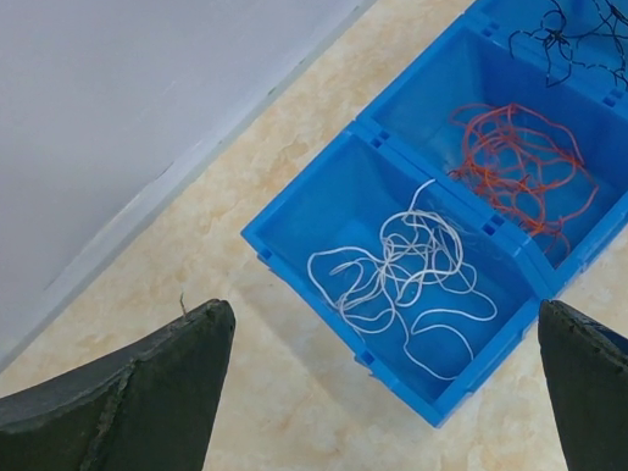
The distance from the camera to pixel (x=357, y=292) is 538mm.
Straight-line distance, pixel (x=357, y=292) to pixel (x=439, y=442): 164mm.
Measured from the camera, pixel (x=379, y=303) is 528mm away.
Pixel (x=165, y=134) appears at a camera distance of 673mm.
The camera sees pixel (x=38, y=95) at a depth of 554mm.
